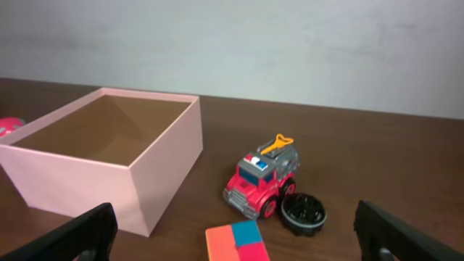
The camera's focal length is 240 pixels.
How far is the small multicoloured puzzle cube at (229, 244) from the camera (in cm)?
21.4
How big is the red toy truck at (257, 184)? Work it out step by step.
True span ~ 10.7 cm
Opposite edges: (236, 207), (294, 147)
Apparent span = sqrt((294 - 236)**2 + (207 - 147)**2) = 83 px
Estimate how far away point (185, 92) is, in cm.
67.5
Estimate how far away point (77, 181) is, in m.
0.257
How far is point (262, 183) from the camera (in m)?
0.272
